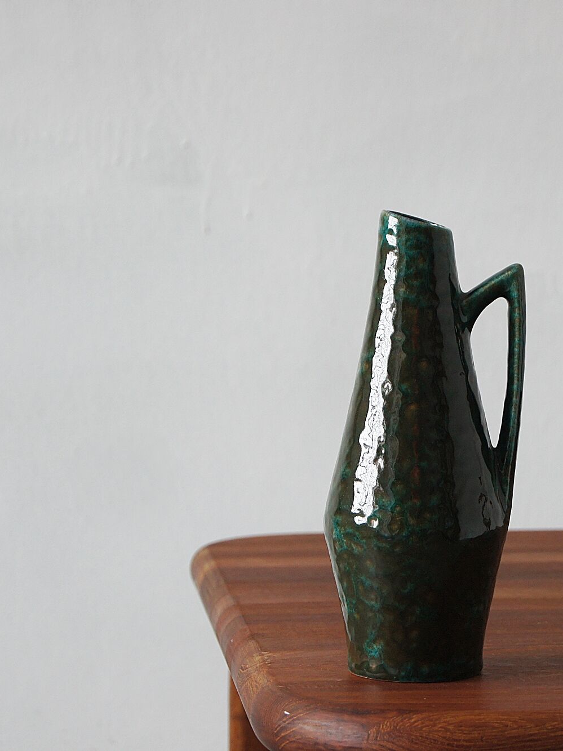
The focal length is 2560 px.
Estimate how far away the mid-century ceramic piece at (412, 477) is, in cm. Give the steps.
Edges: (448, 229), (366, 677)
True size ≈ 21.8 cm
Apparent size = √((448 − 366)² + (677 − 229)²) = 455 px
Distance from the camera = focal length × true size / apparent size = 2560 × 21.8 / 455 = 122.7 cm
